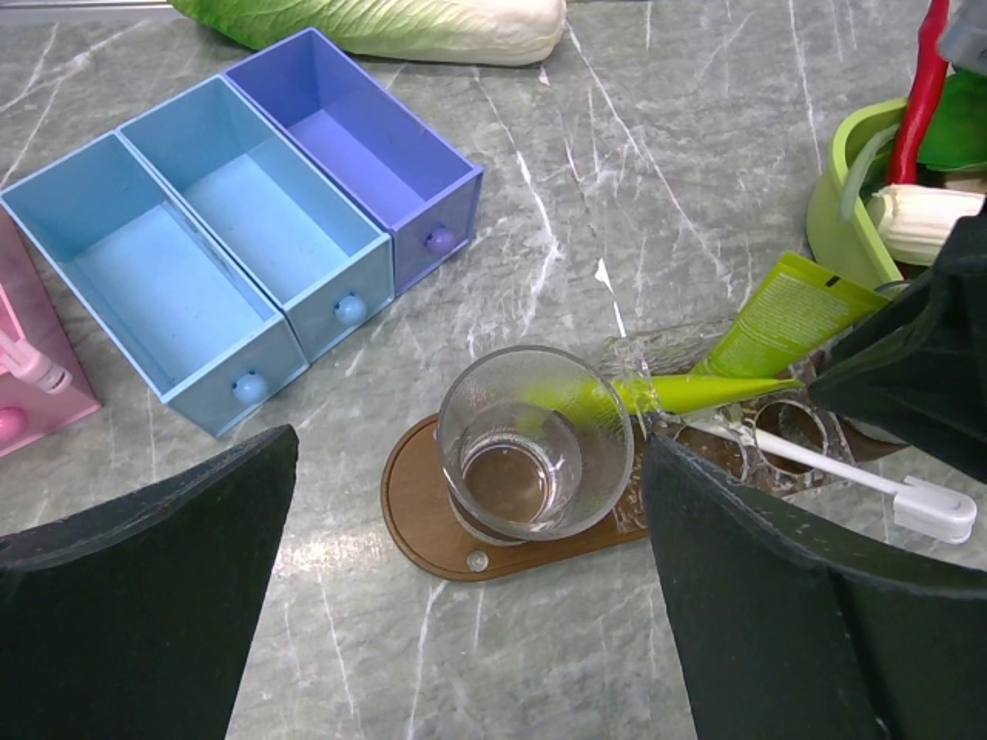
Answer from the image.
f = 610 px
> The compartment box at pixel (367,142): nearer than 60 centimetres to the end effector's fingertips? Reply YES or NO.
YES
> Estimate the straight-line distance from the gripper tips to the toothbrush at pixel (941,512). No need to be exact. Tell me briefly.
Close to 22 centimetres.
